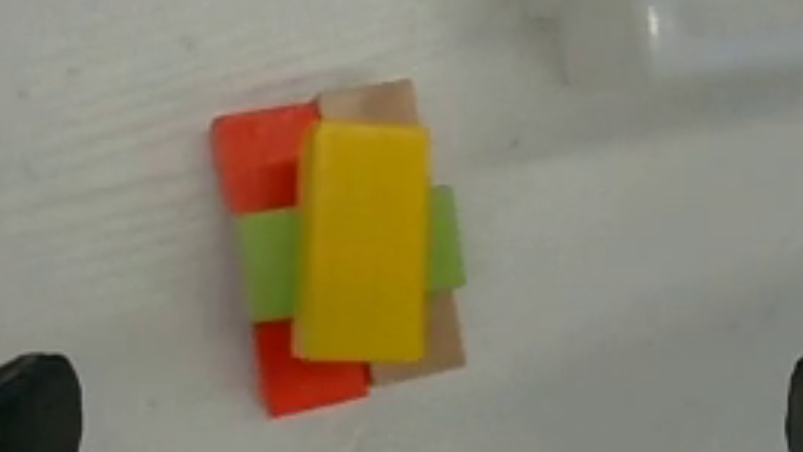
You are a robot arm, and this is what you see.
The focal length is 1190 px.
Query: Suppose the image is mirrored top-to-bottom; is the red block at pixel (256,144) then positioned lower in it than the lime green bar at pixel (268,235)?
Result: yes
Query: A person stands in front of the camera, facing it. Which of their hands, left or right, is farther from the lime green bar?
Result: left
